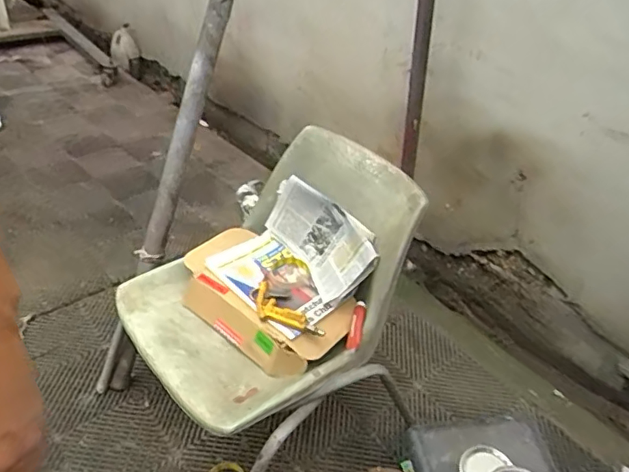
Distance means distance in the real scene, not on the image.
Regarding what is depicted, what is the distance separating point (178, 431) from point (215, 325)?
1.134 feet

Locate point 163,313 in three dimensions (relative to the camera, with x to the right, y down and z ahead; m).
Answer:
(-0.311, 0.159, 1.121)

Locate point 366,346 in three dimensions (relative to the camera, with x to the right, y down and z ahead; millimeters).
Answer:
(102, 218, 1077)

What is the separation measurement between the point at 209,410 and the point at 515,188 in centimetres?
104.1

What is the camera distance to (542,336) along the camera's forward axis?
5.571 feet

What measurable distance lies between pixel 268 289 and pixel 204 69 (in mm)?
480

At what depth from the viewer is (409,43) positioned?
1.547 m

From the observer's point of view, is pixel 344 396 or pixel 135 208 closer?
pixel 344 396

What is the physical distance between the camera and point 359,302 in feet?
3.680

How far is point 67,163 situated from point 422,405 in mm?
1677

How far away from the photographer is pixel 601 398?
5.259 ft

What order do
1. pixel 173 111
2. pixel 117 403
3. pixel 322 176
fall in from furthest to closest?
1. pixel 173 111
2. pixel 117 403
3. pixel 322 176

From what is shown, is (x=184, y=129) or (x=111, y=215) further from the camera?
(x=111, y=215)

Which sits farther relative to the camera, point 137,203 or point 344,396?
point 137,203

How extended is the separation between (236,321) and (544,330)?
41.47 inches

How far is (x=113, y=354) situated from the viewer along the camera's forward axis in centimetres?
133.6

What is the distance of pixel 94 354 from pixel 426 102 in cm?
121.3

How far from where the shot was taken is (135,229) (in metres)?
1.946

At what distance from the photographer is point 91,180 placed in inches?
84.11

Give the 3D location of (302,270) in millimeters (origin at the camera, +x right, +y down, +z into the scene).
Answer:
(-26, 74, 1168)

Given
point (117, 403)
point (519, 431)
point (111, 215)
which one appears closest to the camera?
point (519, 431)

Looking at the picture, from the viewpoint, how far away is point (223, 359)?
41.57 inches

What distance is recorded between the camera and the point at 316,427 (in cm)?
132.9
